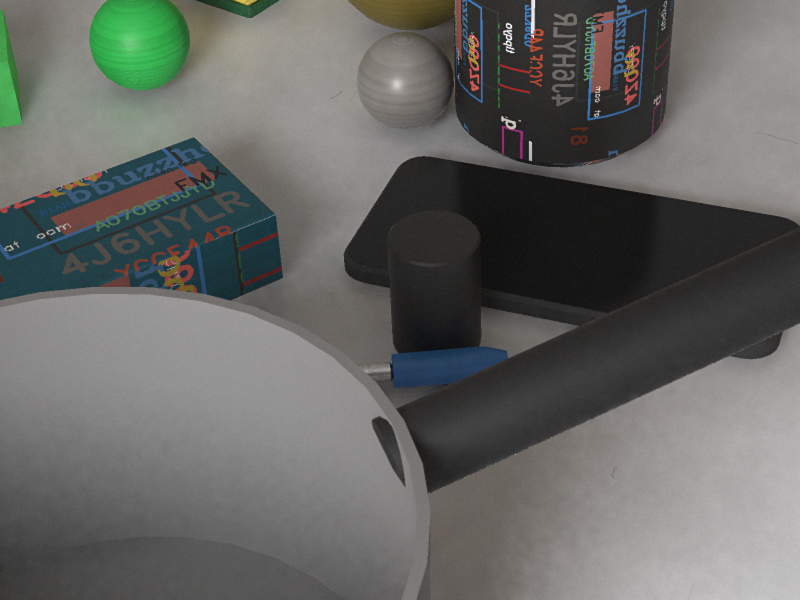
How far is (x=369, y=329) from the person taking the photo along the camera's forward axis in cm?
52.7

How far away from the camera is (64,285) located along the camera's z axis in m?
0.505

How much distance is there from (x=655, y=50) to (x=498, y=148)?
0.072 meters

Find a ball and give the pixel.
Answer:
[405, 81]

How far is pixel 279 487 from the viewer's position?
0.421 meters

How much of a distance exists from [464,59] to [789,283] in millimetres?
254

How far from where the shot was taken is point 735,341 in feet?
1.195

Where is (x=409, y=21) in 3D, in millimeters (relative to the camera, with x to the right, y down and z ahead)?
(4, -122, 664)

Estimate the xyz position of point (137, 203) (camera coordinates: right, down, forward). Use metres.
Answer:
(-0.094, -0.034, 0.540)

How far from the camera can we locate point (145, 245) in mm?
520

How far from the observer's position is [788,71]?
0.650 m

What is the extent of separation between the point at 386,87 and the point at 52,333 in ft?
0.772

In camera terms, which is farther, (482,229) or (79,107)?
(79,107)

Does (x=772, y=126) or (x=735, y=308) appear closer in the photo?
(x=735, y=308)

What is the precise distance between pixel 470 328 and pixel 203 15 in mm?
274

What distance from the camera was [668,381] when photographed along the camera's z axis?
365mm

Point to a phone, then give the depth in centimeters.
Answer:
(563, 238), 55.0 centimeters

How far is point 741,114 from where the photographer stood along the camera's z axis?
0.625 m

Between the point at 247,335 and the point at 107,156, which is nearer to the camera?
the point at 247,335
